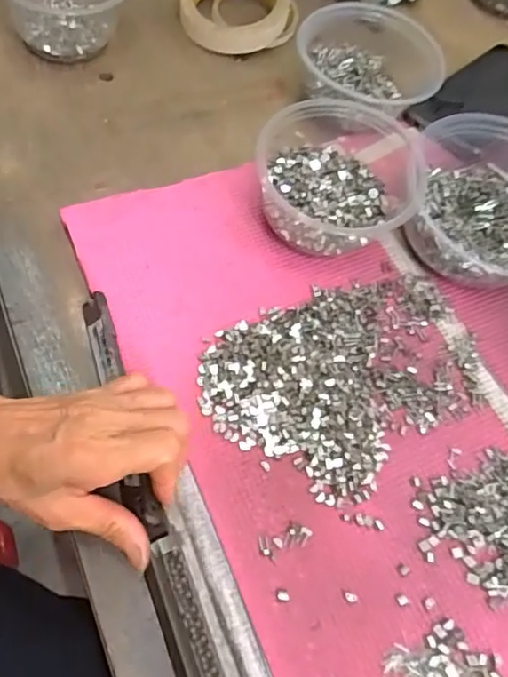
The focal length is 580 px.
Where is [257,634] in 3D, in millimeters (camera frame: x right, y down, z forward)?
(-1, 161, 329)

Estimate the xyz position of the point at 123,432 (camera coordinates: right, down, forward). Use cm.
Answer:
(-7.0, 4.9, 30.0)

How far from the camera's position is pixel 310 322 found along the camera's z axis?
0.404m

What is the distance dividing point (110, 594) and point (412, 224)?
31.9 centimetres

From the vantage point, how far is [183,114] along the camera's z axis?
18.98 inches

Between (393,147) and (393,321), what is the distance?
167 millimetres

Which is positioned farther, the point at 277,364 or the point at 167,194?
the point at 167,194

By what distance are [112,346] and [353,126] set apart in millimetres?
292

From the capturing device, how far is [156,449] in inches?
11.55

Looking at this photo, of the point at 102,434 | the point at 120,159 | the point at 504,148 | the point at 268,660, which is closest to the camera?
the point at 102,434

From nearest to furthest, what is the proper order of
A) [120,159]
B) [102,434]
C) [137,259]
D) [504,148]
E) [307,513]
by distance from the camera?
[102,434], [307,513], [137,259], [120,159], [504,148]

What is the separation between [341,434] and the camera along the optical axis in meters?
0.380

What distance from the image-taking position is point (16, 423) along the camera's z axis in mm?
298

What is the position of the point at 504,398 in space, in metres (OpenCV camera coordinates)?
(0.164, 0.039, 0.429)

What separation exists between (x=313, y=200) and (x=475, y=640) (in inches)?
11.37

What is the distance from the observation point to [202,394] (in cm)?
37.3

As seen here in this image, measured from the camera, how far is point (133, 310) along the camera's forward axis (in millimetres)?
391

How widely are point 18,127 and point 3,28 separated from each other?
112mm

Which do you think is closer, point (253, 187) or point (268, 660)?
point (268, 660)

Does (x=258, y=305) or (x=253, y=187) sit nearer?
(x=258, y=305)

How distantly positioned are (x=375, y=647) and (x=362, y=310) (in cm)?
20.8

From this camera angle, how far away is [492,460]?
0.403m

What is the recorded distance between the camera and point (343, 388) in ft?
1.281
